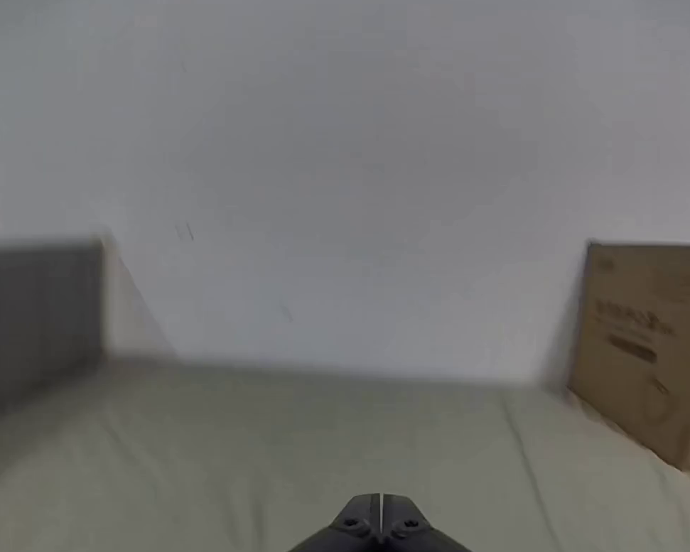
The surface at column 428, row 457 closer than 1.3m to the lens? yes
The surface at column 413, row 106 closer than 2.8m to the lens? yes
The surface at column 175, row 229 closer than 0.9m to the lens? no
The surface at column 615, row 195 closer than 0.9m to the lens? no
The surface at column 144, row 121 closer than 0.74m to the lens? no
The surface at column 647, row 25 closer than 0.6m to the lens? no
